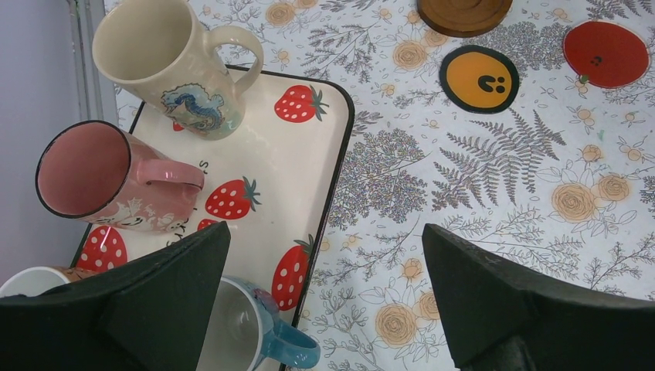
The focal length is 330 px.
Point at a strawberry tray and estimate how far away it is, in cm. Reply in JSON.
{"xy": [273, 164], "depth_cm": 38.1}
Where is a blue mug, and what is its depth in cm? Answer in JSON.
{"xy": [249, 336], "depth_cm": 32.7}
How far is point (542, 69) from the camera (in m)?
0.370
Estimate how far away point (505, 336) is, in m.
0.080
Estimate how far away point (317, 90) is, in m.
0.389
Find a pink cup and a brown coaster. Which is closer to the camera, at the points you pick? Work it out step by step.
Pink cup: pixel (89, 181), depth ≈ 31.3 cm
Brown coaster: pixel (463, 18), depth ≈ 39.1 cm
Depths: 31.3 < 39.1
Answer: pink cup
